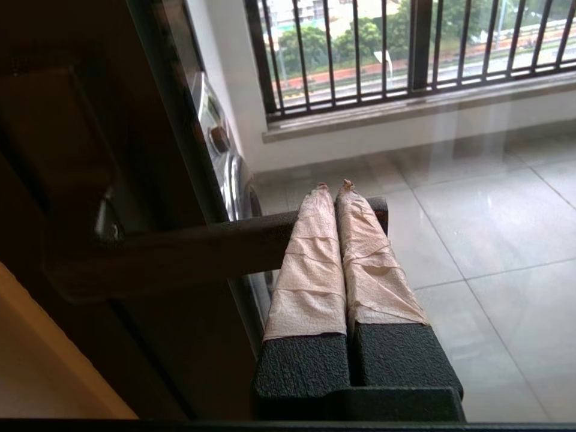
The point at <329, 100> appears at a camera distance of 1.86 metres.
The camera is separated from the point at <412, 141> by 1.90 metres.
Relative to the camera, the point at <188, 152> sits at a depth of 0.17 metres.
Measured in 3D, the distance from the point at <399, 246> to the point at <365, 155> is 0.55 metres.
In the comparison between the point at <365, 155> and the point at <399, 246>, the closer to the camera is the point at <399, 246>.
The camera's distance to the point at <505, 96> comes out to 1.82 metres.
